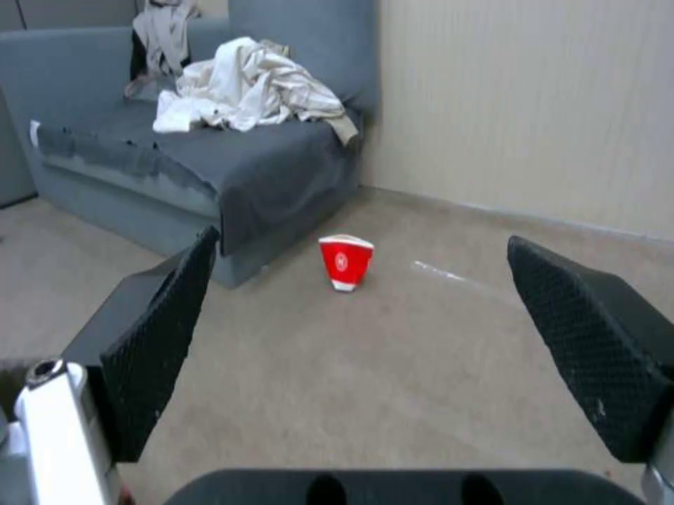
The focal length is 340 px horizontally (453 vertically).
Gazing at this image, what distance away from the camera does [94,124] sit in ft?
4.20

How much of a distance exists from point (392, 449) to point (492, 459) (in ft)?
0.54

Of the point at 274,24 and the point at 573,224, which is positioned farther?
the point at 274,24

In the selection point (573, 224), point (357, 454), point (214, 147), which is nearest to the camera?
point (357, 454)

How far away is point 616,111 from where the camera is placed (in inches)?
39.45

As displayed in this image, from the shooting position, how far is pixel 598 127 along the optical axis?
3.395 feet

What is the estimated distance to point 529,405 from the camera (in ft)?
2.09

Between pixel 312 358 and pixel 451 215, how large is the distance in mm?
741

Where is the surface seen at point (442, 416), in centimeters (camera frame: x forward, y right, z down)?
(63.5, 19.3, 22.3)

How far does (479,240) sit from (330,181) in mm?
515

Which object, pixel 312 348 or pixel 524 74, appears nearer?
pixel 312 348

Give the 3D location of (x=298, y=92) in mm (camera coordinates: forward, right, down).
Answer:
(1164, -135, -419)

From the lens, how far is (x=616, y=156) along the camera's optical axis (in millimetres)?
1034

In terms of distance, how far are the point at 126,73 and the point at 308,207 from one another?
48.46 inches

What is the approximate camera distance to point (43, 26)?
154.7 centimetres

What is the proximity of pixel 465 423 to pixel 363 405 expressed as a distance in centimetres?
18.8

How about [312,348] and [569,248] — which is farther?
[569,248]

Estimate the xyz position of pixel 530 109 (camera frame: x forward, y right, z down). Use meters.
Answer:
(1.109, 0.628, -0.362)

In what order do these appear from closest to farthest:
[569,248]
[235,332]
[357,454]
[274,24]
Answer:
[357,454] < [235,332] < [569,248] < [274,24]

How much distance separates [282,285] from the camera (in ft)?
3.24

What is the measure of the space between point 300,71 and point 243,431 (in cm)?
89.6

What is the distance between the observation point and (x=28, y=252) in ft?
4.05

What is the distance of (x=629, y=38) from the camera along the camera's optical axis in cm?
94.0
